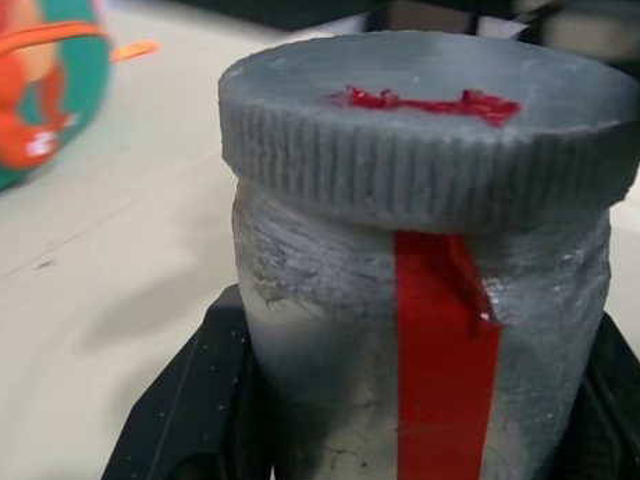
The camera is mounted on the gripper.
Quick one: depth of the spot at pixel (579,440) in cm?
around 6.3 centimeters

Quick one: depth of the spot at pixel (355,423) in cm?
around 6.0 centimeters

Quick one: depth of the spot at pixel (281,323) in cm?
around 6.1 centimeters

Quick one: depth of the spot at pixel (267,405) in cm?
around 7.1 centimeters

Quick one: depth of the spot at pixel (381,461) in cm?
around 6.1 centimeters

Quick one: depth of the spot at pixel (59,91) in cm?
around 34.1 centimeters

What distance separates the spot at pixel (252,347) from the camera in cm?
around 7.0 centimeters

